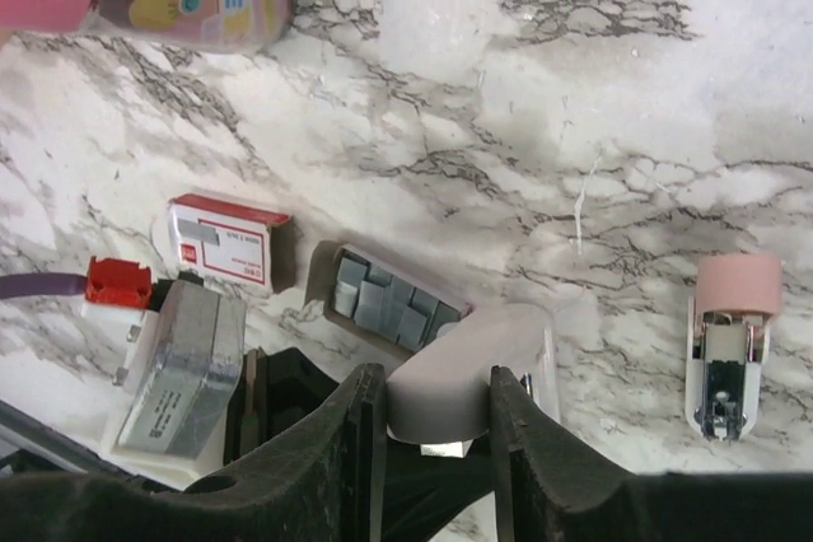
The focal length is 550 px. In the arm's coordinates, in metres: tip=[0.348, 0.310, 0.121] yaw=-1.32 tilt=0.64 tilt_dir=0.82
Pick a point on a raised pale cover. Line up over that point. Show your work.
Raised pale cover: at (471, 375)
Spot straight below the gripper: (439, 378)
Error right in the image ~ 0.010 m
Error up in the image ~ 0.004 m
Image right, in the arm's axes = (cos(yaw), sin(yaw)) = (cos(-1.32), sin(-1.32)) = (0.248, -0.969)
Image up, in the arm's axes = (-sin(yaw), cos(yaw)) = (0.969, 0.248)
Move = error right * image right + error up * image up = 0.010 * (0.248, -0.969) + 0.004 * (0.969, 0.248) = (0.006, -0.009) m
Goal = tip + move = (0.348, 0.310) + (0.006, -0.009) = (0.354, 0.301) m
Distance to move = sqrt(0.006**2 + (-0.009)**2) = 0.011 m
Already lined up (within 0.02 m)? 0.011 < 0.02, so yes
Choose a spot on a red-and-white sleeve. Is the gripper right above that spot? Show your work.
Red-and-white sleeve: at (222, 239)
Spot straight below the gripper: (439, 378)
Error right in the image ~ -0.161 m
Error up in the image ~ 0.007 m
Image right, in the arm's axes = (cos(yaw), sin(yaw)) = (cos(-1.32), sin(-1.32)) = (0.248, -0.969)
Image up, in the arm's axes = (-sin(yaw), cos(yaw)) = (0.969, 0.248)
Move = error right * image right + error up * image up = -0.161 * (0.248, -0.969) + 0.007 * (0.969, 0.248) = (-0.033, 0.158) m
Goal = tip + move = (0.348, 0.310) + (-0.033, 0.158) = (0.315, 0.468) m
Distance to move = sqrt((-0.033)**2 + 0.158**2) = 0.161 m
Lined up (within 0.02 m)? 0.161 >= 0.02, so no
